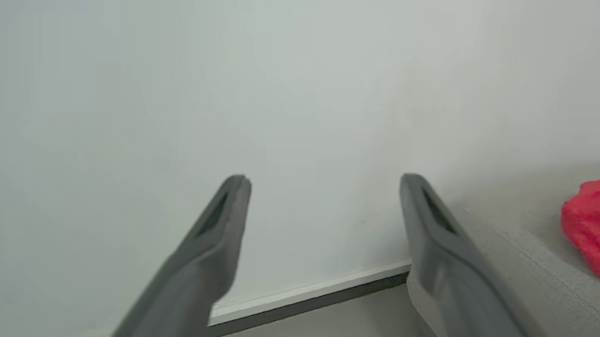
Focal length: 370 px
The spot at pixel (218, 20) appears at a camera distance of 445 mm.
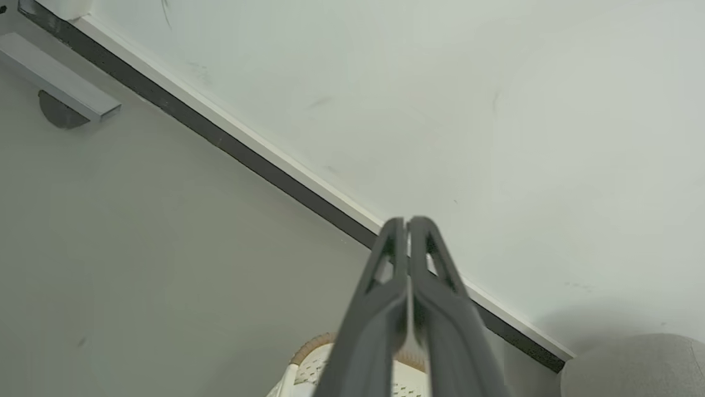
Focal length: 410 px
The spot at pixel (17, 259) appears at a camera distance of 478 mm.
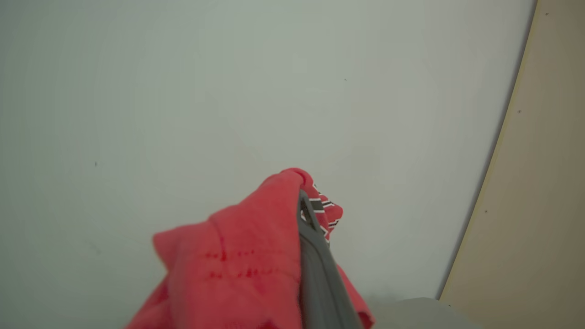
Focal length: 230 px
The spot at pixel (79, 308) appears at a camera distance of 418 mm.
